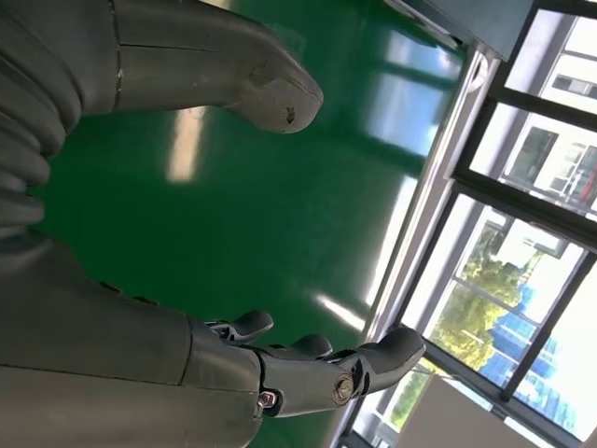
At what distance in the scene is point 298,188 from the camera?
468 mm

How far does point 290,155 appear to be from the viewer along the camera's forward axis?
440 mm

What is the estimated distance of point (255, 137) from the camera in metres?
0.401

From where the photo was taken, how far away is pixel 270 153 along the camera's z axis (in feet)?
1.377
